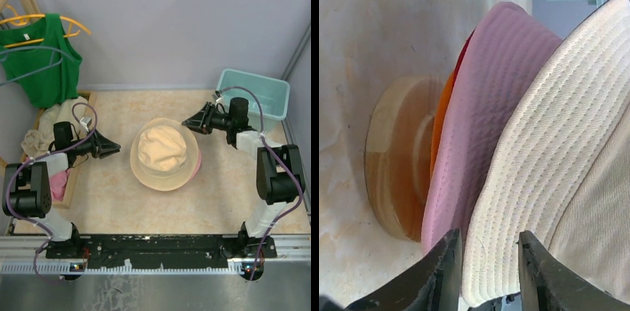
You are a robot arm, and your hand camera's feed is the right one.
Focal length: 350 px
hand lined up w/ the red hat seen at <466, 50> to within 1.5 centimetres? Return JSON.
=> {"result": false}
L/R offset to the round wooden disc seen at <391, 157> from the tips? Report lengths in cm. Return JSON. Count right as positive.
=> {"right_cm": -7.4}
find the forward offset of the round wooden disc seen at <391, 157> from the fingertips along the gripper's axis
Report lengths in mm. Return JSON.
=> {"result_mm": 103}
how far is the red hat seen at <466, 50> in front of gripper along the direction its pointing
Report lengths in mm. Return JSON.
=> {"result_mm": 113}
